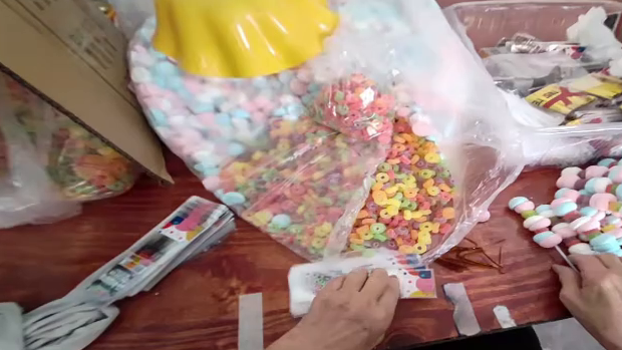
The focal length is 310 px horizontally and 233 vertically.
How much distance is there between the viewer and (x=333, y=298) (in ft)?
0.902

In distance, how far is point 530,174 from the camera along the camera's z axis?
0.409 m

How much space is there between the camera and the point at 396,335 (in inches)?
11.61

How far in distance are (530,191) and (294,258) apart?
0.349 m

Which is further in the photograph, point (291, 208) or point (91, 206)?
point (91, 206)

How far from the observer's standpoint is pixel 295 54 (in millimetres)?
465

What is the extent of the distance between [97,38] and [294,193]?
37.0cm

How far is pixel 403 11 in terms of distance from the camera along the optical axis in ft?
1.611

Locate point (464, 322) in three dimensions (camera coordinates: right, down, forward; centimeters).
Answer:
(15.8, 20.8, 28.1)

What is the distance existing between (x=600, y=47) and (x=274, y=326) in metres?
0.790

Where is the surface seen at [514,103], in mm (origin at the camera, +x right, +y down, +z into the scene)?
(321, -155, 464)

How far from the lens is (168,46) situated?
0.525 meters

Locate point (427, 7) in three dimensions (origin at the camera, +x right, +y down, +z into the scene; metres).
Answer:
(0.174, -0.324, 0.487)

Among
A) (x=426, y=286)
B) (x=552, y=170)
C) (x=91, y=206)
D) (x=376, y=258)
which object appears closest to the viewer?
(x=426, y=286)

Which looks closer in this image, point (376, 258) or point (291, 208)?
point (376, 258)

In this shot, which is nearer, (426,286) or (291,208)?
(426,286)

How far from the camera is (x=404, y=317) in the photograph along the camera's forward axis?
0.309 metres

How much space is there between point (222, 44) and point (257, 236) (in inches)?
12.47

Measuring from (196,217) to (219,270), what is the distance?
0.094m

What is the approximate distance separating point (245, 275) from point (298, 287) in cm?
7.1

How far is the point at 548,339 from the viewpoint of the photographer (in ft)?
2.201

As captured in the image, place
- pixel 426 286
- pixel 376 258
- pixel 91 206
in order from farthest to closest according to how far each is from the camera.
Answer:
1. pixel 91 206
2. pixel 376 258
3. pixel 426 286

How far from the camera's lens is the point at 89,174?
491 millimetres
